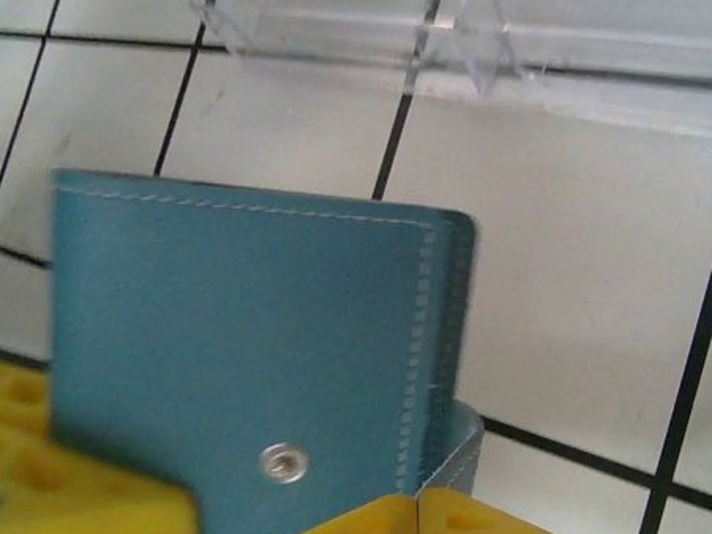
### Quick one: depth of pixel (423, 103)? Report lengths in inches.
It's 7.7 inches away.

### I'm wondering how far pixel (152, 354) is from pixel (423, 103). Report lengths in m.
approx 0.120 metres

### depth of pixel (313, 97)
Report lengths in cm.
Close to 21.8 centimetres.

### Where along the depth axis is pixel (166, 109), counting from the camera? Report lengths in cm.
Pixel (166, 109) sits about 25.4 centimetres away.

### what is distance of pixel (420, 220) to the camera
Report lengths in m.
Roughly 0.105 metres from the viewpoint.

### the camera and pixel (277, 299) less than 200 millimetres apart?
yes

